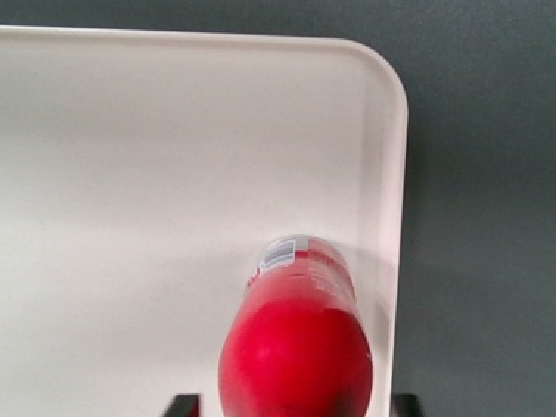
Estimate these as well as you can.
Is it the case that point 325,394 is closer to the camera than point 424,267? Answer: Yep
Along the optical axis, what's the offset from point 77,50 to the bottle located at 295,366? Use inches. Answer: -4.1 inches
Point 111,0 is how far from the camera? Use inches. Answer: 9.7 inches
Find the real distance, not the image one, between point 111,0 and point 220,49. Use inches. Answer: 1.9 inches
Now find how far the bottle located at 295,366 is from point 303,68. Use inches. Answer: 5.6 inches
